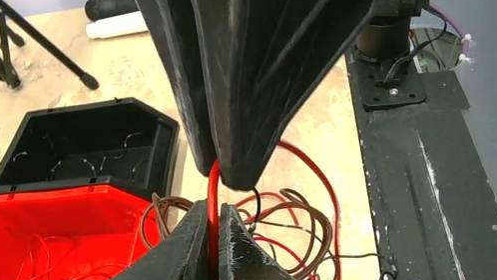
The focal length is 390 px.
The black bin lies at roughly 490 mm from the camera.
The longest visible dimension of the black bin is 186 mm.
